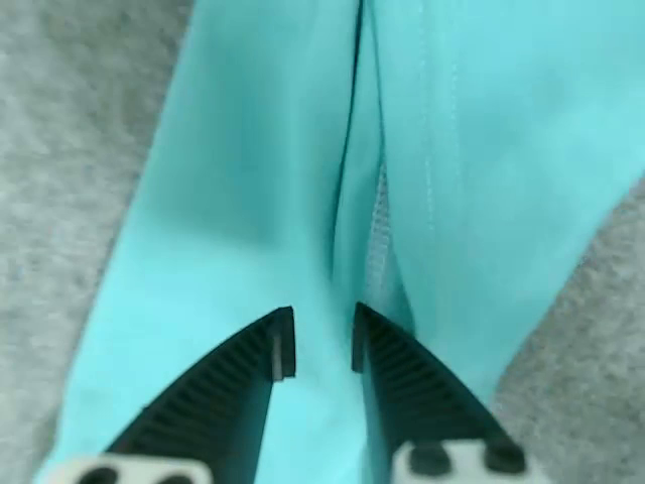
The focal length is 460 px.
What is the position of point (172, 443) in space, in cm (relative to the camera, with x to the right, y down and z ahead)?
(-2.5, 3.7, 8.2)

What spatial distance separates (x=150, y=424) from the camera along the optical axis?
8.6 cm

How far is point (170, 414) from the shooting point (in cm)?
8.9

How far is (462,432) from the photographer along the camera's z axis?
8.3cm

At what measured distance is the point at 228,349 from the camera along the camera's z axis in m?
0.11

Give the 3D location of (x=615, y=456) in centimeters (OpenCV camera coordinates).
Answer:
(12.7, 9.2, 19.2)

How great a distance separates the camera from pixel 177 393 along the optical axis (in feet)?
0.31

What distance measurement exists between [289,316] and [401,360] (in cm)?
3.5

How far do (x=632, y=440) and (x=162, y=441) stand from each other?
0.638ft

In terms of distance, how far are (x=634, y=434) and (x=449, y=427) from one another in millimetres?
152

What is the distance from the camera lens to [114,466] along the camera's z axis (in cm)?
7.1

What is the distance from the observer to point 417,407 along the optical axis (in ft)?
0.30

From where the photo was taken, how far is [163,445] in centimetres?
8.2

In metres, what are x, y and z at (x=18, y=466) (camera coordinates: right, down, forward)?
(-0.147, 0.114, 0.227)

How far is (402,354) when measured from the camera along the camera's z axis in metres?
0.11
